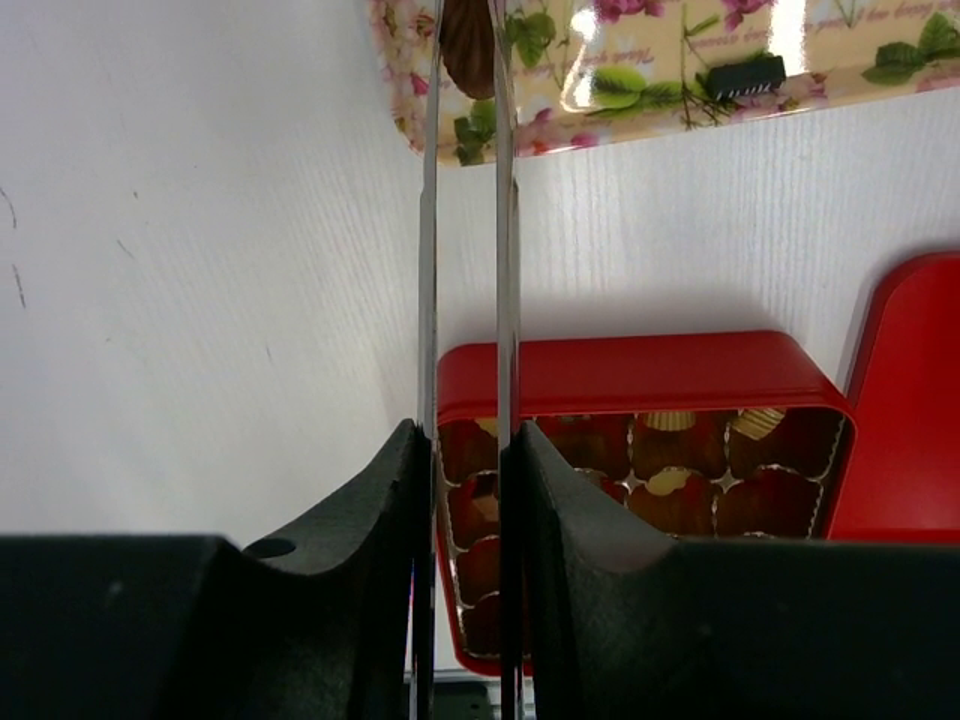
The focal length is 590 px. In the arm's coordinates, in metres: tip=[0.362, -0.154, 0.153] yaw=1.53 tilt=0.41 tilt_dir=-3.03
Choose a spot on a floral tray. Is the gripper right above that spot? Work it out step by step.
Floral tray: pixel (608, 71)
Going straight down, the gripper lands at: (488, 266)
Offset right in the image ≈ 0.045 m
Offset up in the image ≈ 0.082 m
Image right, in the arm's axes = (cos(yaw), sin(yaw)) = (cos(1.53), sin(1.53)) = (0.041, 0.999)
Image up, in the arm's axes = (-sin(yaw), cos(yaw)) = (-0.999, 0.041)
Move = offset right × image right + offset up × image up = 0.045 × (0.041, 0.999) + 0.082 × (-0.999, 0.041) = (-0.080, 0.048) m
New position = tip + move = (0.362, -0.154) + (-0.080, 0.048) = (0.282, -0.106) m
Distance to move = √((-0.080)² + 0.048²) = 0.093 m
Lined up (within 0.02 m)? 0.093 ≥ 0.02, so no
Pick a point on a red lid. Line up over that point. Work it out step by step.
Red lid: pixel (897, 495)
Going straight down, the gripper lands at: (488, 266)
Offset right in the image ≈ 0.228 m
Offset up in the image ≈ -0.127 m
Image right, in the arm's axes = (cos(yaw), sin(yaw)) = (cos(1.53), sin(1.53)) = (0.041, 0.999)
Image up, in the arm's axes = (-sin(yaw), cos(yaw)) = (-0.999, 0.041)
Move = offset right × image right + offset up × image up = 0.228 × (0.041, 0.999) + (-0.127) × (-0.999, 0.041) = (0.136, 0.223) m
New position = tip + move = (0.362, -0.154) + (0.136, 0.223) = (0.498, 0.069) m
Distance to move = √(0.136² + 0.223²) = 0.261 m
Lined up before the move (within 0.02 m)? 0.261 ≥ 0.02, so no
